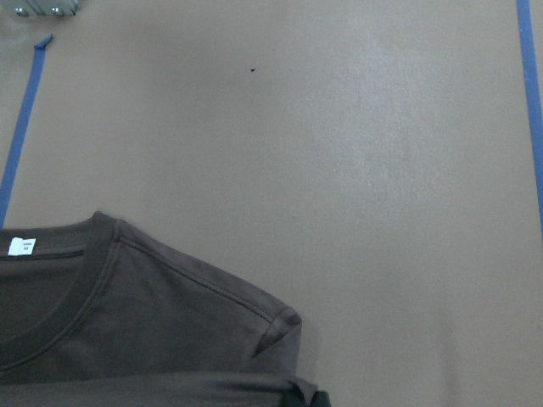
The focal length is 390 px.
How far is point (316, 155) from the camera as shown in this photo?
0.297 metres

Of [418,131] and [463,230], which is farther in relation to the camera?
[418,131]

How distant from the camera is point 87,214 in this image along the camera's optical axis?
0.967 feet

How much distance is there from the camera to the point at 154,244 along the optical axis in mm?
283

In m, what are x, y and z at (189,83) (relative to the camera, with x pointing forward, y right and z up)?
(0.322, -0.068, 0.097)

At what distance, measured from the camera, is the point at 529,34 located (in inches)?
12.45

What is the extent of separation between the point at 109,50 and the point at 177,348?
25.2 centimetres

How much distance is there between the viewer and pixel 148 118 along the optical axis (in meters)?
0.315

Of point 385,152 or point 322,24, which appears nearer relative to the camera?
point 385,152

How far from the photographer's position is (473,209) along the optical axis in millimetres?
279

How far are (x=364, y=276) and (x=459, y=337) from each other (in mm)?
71

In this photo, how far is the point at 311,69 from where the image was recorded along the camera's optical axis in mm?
319

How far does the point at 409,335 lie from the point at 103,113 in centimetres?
28.5

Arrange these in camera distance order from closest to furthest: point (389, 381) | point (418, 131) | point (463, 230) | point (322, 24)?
point (389, 381)
point (463, 230)
point (418, 131)
point (322, 24)

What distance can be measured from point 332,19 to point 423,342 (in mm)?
262

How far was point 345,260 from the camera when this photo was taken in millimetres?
274

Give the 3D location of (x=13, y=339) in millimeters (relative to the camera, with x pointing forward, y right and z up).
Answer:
(271, -180, -95)

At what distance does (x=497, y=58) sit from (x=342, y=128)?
13.8 cm

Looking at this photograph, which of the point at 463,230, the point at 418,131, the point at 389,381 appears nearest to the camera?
the point at 389,381

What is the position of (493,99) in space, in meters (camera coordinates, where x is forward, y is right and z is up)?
(0.302, 0.170, 0.079)

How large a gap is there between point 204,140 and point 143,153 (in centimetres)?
4.9

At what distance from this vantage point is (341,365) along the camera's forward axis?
255 millimetres

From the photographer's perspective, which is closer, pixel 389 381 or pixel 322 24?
pixel 389 381
